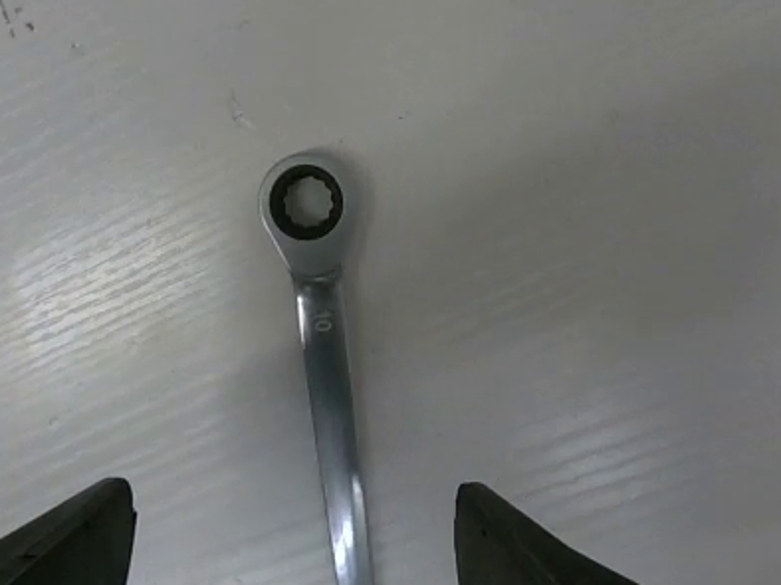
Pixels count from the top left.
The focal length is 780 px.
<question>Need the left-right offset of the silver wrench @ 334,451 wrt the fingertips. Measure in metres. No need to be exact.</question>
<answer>Right 0.01 metres.</answer>
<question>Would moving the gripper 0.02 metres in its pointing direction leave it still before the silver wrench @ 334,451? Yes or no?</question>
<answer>Yes.</answer>
